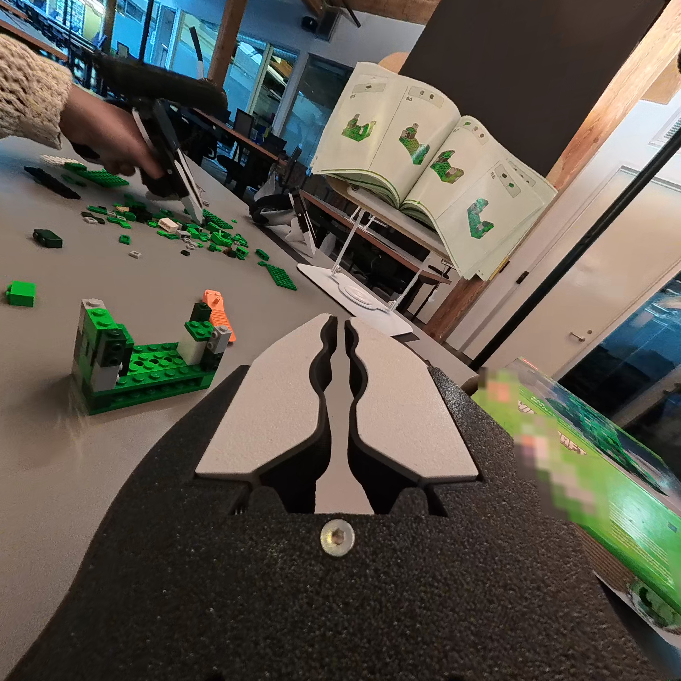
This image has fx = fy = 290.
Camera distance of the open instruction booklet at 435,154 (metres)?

0.449

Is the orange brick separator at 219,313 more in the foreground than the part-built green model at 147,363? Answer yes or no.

no

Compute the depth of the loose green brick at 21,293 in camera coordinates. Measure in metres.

0.172

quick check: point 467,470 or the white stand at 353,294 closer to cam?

point 467,470

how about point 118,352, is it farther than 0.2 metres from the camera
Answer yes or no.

no

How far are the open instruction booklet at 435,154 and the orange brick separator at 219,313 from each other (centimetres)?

41.5

